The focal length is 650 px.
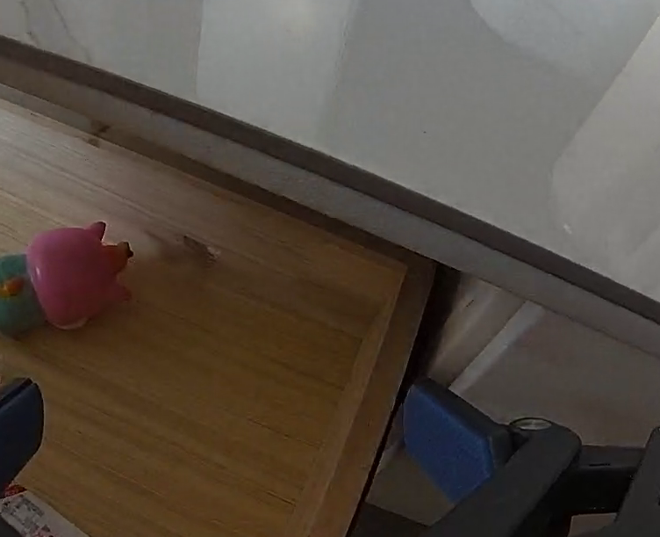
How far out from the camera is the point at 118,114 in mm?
163

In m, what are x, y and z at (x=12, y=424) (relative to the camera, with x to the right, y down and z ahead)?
(-0.057, 0.029, 0.109)

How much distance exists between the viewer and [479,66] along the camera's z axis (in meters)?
0.184

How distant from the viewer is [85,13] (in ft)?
0.533

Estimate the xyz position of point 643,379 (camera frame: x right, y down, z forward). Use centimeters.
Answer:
(9.2, 3.2, 17.5)

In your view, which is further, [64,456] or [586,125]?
[64,456]

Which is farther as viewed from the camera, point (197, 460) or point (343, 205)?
point (197, 460)

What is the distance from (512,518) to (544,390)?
5.22 inches

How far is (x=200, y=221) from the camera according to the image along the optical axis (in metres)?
0.275

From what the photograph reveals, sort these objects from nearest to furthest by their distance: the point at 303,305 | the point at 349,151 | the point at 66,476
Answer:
the point at 349,151
the point at 66,476
the point at 303,305

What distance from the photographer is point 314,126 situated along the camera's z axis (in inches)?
6.16

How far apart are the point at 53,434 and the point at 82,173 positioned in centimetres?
11.6

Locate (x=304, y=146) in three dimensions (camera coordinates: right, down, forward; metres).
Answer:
(-0.006, -0.028, 0.153)

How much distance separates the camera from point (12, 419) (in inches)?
4.28

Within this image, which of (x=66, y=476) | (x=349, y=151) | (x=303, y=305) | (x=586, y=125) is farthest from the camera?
(x=303, y=305)

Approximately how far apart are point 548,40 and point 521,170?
0.216 feet

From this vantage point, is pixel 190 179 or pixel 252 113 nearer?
pixel 252 113

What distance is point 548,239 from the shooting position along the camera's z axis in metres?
0.153

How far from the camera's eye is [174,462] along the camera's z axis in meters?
0.255

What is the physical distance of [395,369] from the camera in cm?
23.8

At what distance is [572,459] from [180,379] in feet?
0.700

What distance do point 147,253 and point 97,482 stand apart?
0.109m
